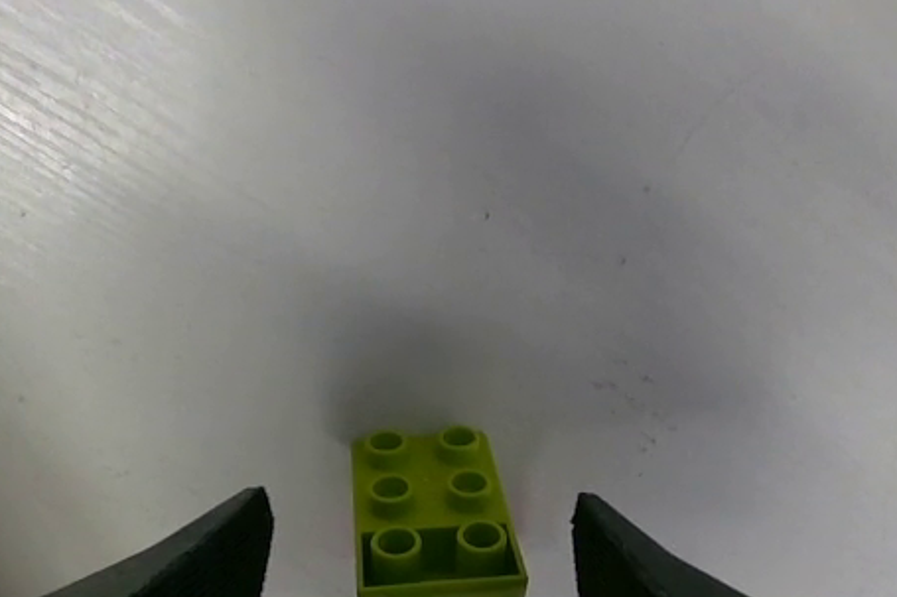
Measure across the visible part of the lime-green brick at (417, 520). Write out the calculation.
Actual size ≈ 3.1 cm
Edges: (356, 525), (509, 514)
Size in pixels = √((509 − 356)² + (525 − 514)²) = 153 px
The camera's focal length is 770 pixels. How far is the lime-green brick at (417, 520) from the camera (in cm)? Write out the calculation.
Distance = focal length × actual size ÷ size in pixels = 770 × 3.1 ÷ 153 = 15.6 cm
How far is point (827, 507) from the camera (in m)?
0.207
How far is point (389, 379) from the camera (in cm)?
16.8
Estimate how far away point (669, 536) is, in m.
0.205
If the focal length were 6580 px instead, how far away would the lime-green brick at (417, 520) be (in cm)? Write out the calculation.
Distance = focal length × actual size ÷ size in pixels = 6580 × 3.1 ÷ 153 = 133.3 cm
